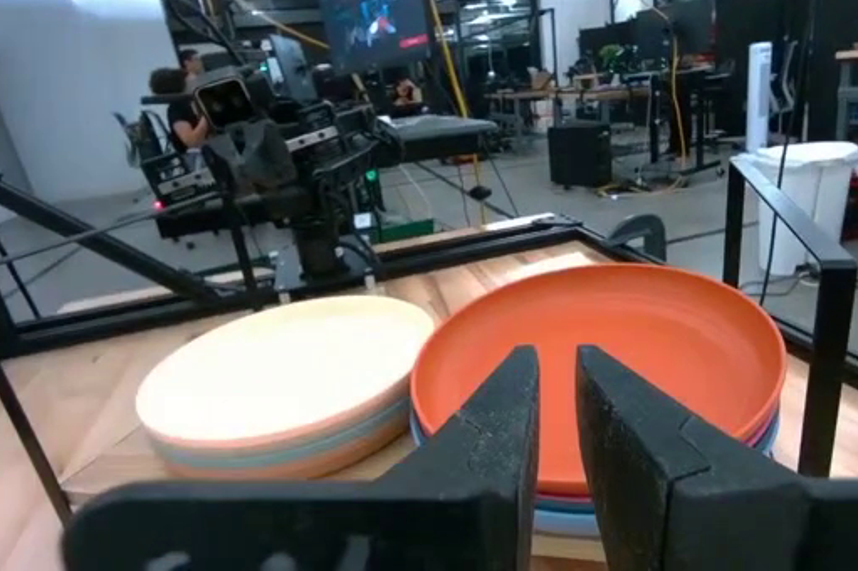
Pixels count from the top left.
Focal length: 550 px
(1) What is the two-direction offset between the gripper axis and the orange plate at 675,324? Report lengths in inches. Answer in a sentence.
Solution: The alignment correction needed for the orange plate at 675,324 in the gripper's frame is 3.8 in to the right and 4.0 in down.
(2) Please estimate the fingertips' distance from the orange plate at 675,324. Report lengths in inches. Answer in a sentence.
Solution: Distance from the claw tips to the orange plate at 675,324 is estimated at 10.5 in.
